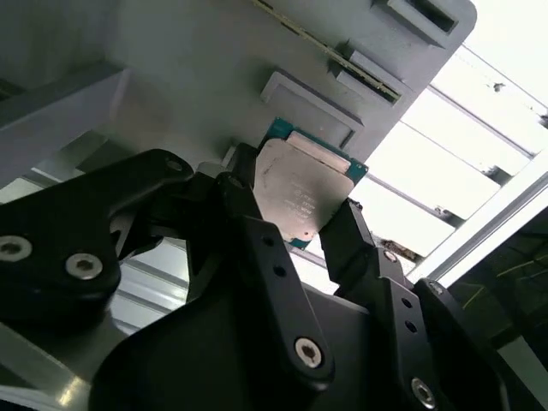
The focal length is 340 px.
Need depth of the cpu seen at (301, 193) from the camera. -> Estimated at 14.9 cm.
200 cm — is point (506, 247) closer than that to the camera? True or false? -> true
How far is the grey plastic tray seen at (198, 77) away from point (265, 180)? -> I get 7.9 cm.
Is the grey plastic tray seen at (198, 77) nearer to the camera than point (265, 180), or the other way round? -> Point (265, 180) sits closer.
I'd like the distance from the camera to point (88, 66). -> It's roughly 18.3 cm from the lens.
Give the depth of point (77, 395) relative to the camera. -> Approximately 5.4 cm.
